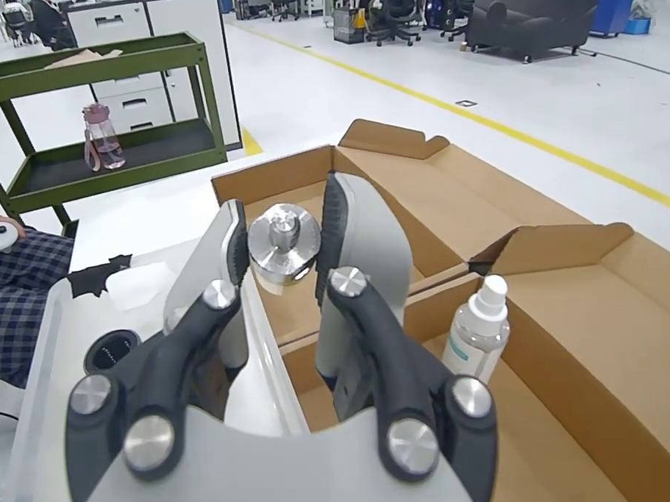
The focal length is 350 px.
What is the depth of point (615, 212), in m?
1.390
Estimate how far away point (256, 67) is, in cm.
385.8
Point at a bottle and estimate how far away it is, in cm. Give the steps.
Position in the image: (478, 329)
Edge pixels: (454, 317), (509, 335)
Apparent size = sqrt((509 - 454)^2 + (335 - 317)^2) = 58 px
Physical size ≈ 4.0 cm
Distance from the camera = focal length * physical size / apparent size = 350 * 4.0 / 58 = 24.1 cm
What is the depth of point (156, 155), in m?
1.222
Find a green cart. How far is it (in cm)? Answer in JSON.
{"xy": [84, 80], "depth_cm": 89.3}
